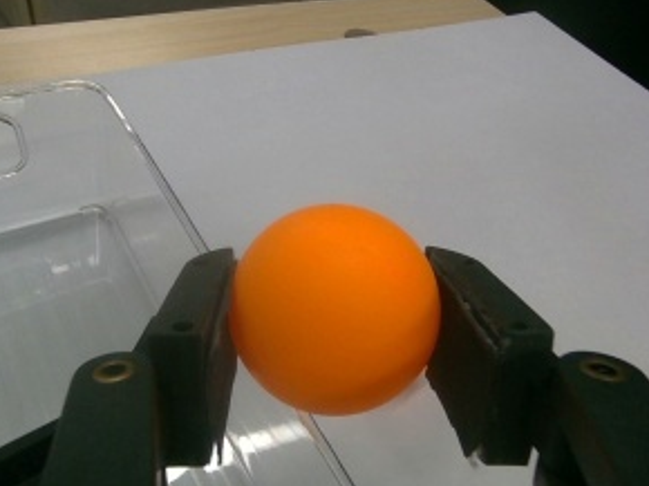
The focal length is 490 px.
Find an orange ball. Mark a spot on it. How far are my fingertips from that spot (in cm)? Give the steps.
Where the fingertips would meet: at (323, 289), depth: about 11.4 cm
Orange ball: at (336, 296), depth: about 7.0 cm
Forward = object depth - fingertip depth = 7.0 - 11.4 = -4.4 cm
Right of the fingertips: about -0.2 cm
Down from the fingertips: about -0.2 cm
Straight-line distance = sqrt(forward^2 + right^2 + down^2) = sqrt((-4.4)^2 + (-0.2)^2 + (-0.2)^2) = 4.4 cm
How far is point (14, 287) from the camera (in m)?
0.224
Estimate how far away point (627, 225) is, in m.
0.360
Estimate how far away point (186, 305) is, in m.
0.079
